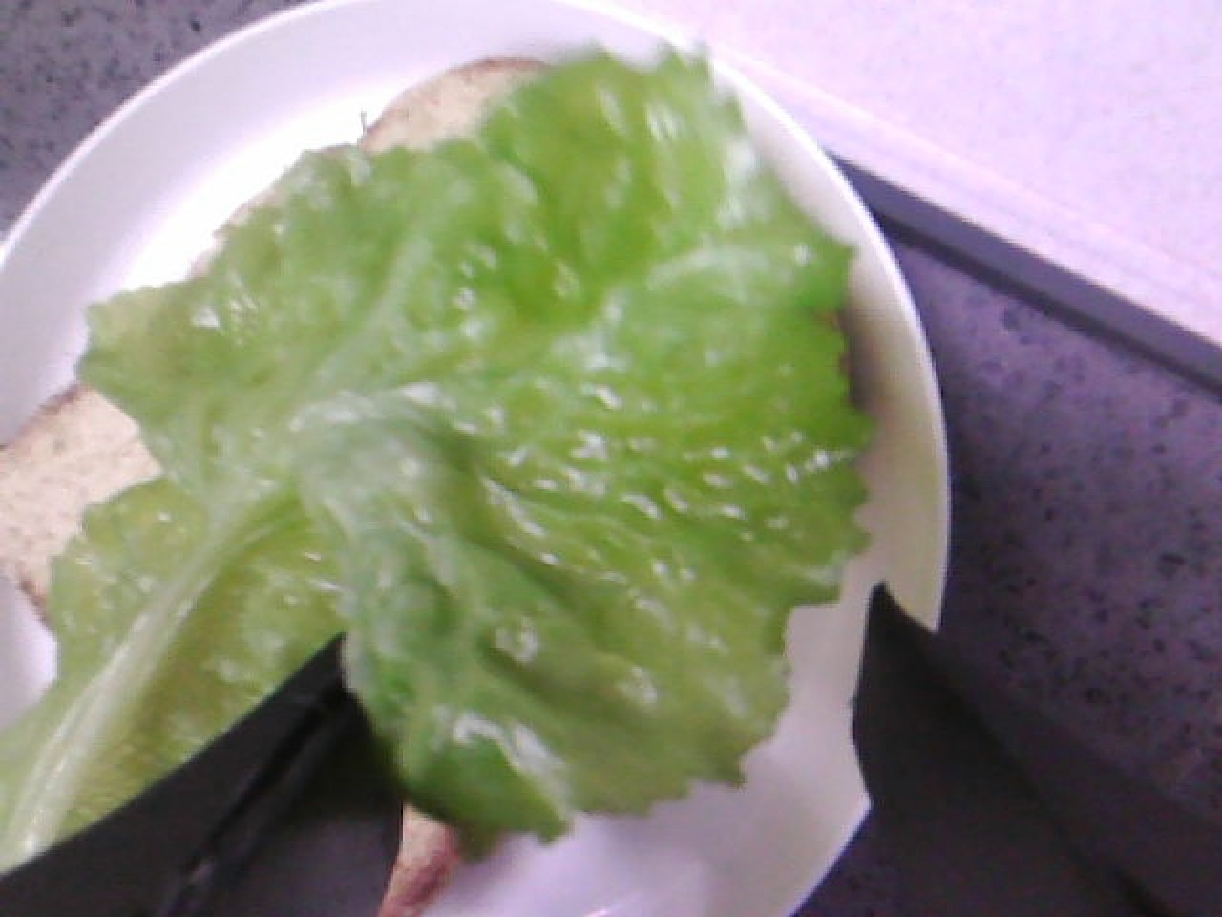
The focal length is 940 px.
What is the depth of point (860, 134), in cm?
17.0
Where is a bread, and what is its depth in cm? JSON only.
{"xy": [79, 453], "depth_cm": 17.0}
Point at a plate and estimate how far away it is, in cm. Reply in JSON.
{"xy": [138, 201], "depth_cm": 18.8}
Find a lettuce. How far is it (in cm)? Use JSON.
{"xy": [493, 409], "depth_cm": 11.5}
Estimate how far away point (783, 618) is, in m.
0.112
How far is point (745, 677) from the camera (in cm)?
10.7
